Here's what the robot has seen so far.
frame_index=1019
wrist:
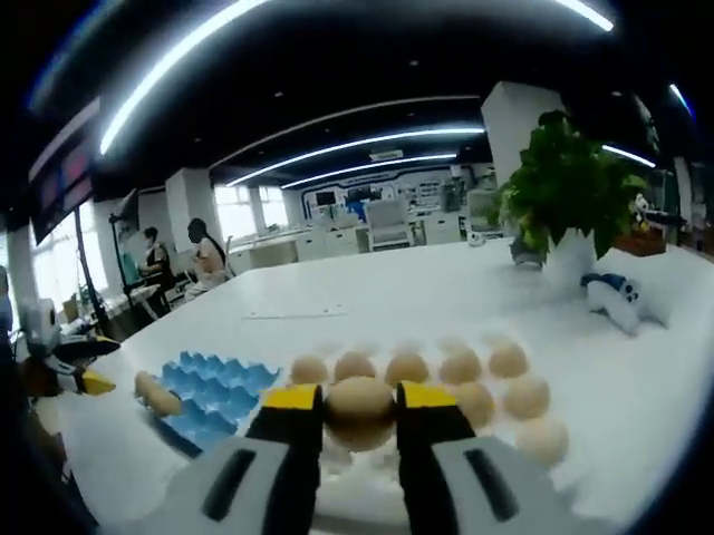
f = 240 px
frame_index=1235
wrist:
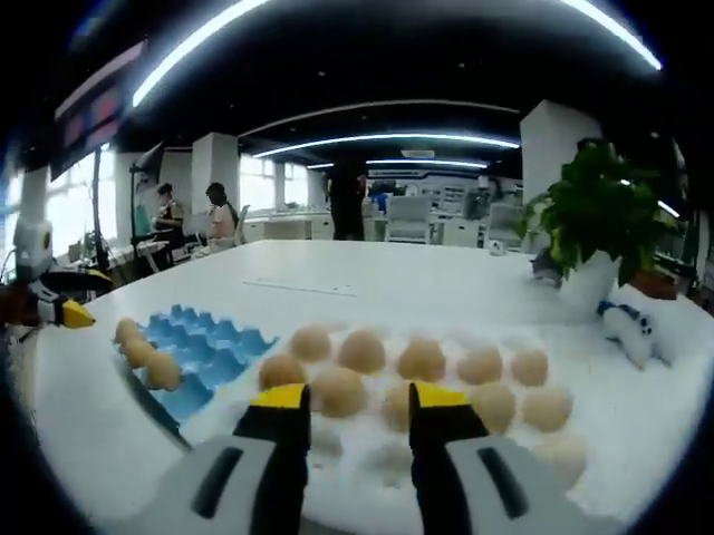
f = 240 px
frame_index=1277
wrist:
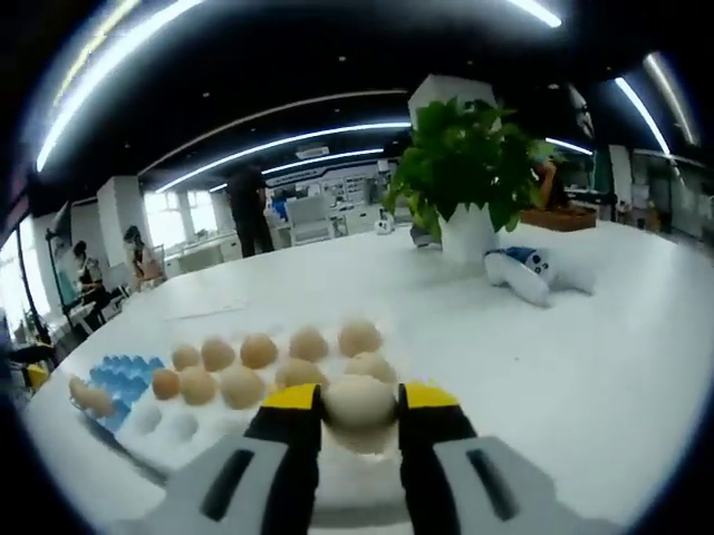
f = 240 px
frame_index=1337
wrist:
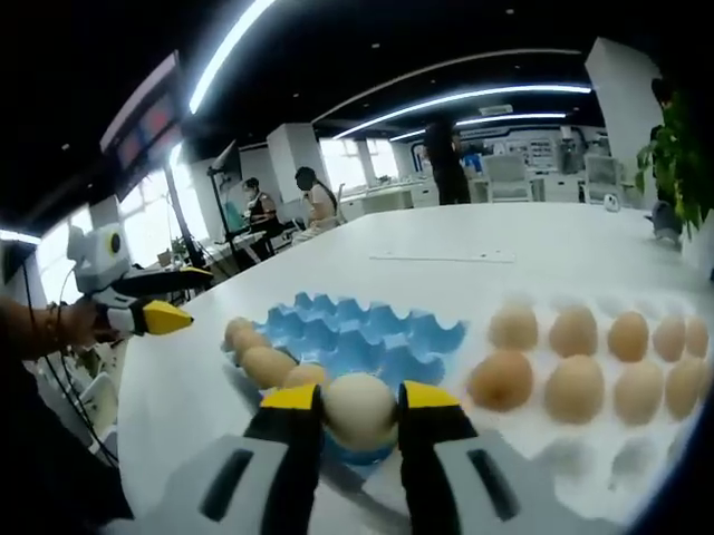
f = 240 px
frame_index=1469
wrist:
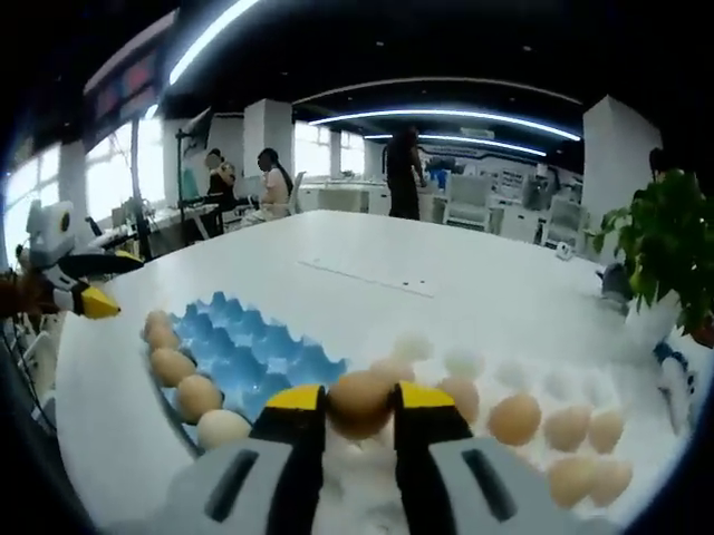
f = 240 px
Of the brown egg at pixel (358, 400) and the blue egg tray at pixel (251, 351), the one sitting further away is the blue egg tray.
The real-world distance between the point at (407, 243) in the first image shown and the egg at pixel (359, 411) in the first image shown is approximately 2.51 m.
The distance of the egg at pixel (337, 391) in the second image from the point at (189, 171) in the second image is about 5.43 m.
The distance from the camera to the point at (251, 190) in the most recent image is 3.86 m.
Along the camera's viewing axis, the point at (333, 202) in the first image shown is 5.80 m out.
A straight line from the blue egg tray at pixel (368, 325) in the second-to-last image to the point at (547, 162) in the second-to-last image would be 7.23 m long.
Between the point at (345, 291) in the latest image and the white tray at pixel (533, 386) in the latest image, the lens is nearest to the white tray at pixel (533, 386) in the latest image.
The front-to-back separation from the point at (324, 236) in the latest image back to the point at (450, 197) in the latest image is 1.50 m.
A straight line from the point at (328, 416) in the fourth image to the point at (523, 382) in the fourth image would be 0.10 m long.
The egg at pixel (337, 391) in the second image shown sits 0.14 m from the camera.
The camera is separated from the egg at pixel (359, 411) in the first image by 0.09 m.
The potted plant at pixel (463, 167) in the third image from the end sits 0.33 m from the camera.
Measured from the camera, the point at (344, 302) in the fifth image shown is 0.34 m away.
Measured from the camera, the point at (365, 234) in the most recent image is 0.71 m away.
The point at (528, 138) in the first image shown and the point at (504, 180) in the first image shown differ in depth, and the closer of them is the point at (528, 138) in the first image shown.
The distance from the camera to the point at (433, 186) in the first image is 5.79 m.
